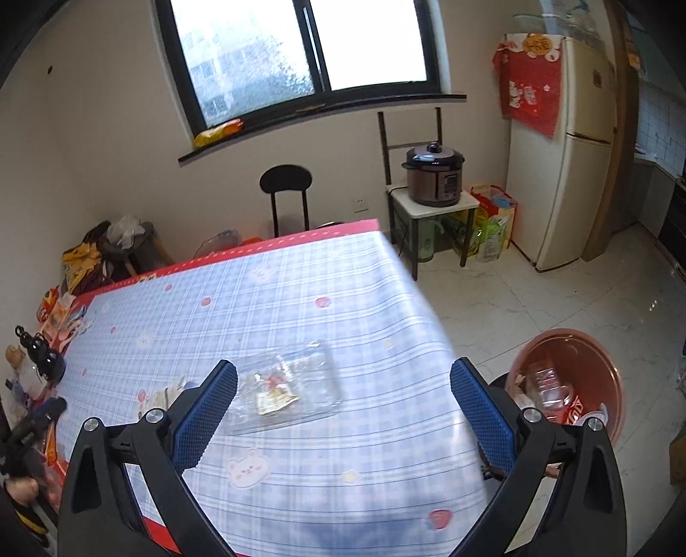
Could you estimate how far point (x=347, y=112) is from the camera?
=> 109.6cm
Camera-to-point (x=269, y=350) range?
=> 39.9cm
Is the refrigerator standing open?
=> No, the refrigerator is closed.
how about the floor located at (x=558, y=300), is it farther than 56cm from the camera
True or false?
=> true
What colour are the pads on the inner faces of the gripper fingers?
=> Dark blue
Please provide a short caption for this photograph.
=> Gripper above a checked tablecloth in a home
